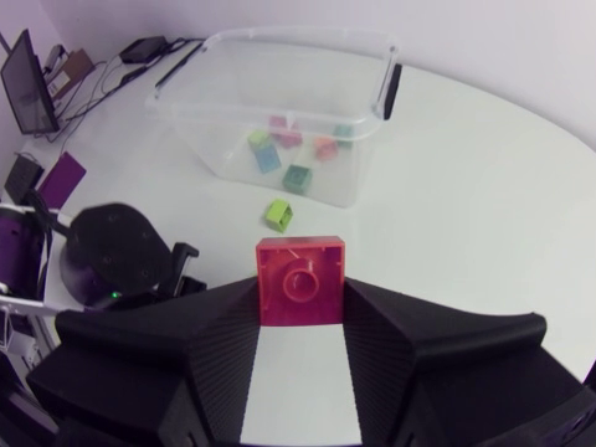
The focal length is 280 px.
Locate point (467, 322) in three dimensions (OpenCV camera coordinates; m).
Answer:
(0.034, 0.021, 0.047)

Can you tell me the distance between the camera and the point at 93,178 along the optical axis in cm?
53.4

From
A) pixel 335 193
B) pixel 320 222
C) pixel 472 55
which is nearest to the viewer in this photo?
pixel 335 193

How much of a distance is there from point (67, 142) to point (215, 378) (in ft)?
3.342

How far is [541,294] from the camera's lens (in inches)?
10.15

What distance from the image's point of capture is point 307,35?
1.036 ft

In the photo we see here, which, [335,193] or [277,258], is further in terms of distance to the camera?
[335,193]

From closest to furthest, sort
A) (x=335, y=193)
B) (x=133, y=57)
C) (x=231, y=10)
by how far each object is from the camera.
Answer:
1. (x=335, y=193)
2. (x=231, y=10)
3. (x=133, y=57)

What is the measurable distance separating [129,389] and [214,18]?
93.2 centimetres

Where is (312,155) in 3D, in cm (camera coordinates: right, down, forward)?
(1.5, -7.0, 28.6)

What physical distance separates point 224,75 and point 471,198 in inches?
16.51

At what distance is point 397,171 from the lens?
386 mm

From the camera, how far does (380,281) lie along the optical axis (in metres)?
0.321

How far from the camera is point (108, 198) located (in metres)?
0.487

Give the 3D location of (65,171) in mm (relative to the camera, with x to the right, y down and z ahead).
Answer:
(-655, -133, 583)

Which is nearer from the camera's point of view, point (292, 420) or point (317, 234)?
point (292, 420)

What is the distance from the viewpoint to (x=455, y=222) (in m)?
0.333

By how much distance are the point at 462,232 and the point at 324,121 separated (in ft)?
0.794

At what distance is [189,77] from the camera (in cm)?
34.0

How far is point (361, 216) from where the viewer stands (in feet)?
1.195

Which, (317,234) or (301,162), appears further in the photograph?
(317,234)

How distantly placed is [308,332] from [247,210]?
191 mm

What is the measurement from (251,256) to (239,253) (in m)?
0.019
